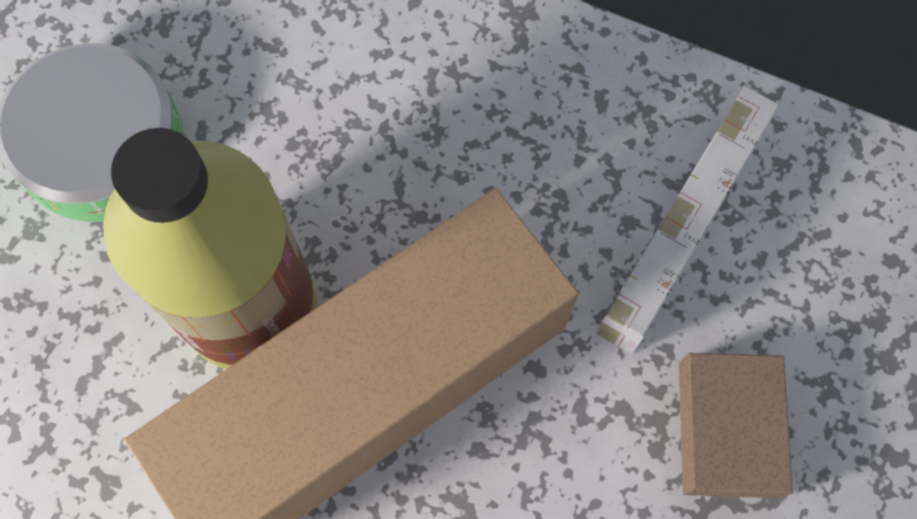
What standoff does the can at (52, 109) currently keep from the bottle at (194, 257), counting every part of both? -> roughly 3.9 cm
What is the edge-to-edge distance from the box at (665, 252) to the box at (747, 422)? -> roughly 2.1 cm
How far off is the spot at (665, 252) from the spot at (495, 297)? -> roughly 9.1 cm
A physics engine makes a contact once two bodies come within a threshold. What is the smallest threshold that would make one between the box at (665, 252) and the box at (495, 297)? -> roughly 1.6 cm
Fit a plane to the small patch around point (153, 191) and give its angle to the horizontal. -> roughly 0 degrees
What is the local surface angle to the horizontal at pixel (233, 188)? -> roughly 59 degrees
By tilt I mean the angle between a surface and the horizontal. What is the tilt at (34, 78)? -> roughly 0 degrees
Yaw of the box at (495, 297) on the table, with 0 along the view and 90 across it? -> roughly 53 degrees
